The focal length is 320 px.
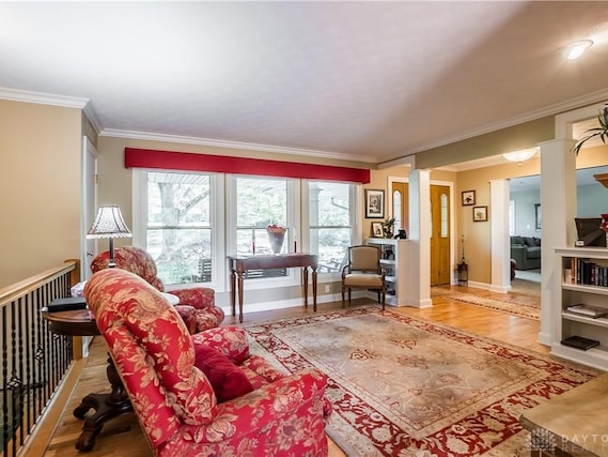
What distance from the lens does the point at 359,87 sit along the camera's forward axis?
272 cm

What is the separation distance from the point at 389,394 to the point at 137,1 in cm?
288

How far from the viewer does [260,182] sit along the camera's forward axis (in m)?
4.77

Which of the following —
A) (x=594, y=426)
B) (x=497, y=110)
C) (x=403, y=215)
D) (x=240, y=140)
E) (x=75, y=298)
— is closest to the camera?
(x=594, y=426)

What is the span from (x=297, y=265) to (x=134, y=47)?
3.17 meters

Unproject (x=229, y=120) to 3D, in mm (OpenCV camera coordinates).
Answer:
(-829, -1197, 3534)

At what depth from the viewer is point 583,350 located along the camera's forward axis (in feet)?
9.41

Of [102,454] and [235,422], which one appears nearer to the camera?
[235,422]

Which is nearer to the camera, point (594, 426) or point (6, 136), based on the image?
point (594, 426)

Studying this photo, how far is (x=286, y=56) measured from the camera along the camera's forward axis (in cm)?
221

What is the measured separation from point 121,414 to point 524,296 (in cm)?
603

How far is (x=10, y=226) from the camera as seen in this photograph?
278 cm

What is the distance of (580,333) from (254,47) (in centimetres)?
387

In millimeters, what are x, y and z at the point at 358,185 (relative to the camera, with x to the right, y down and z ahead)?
(937, -737, 5508)

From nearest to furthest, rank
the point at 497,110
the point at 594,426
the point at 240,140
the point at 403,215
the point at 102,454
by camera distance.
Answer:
the point at 594,426 → the point at 102,454 → the point at 497,110 → the point at 240,140 → the point at 403,215

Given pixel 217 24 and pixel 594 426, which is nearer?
pixel 594 426

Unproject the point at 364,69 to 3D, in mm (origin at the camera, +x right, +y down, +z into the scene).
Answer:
(456, -1194, 2400)

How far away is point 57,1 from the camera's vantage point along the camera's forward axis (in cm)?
165

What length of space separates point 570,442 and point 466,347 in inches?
89.4

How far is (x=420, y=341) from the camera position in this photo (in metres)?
3.35

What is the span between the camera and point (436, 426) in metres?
1.95

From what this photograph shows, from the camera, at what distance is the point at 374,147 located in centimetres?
479

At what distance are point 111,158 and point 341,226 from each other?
3.45m
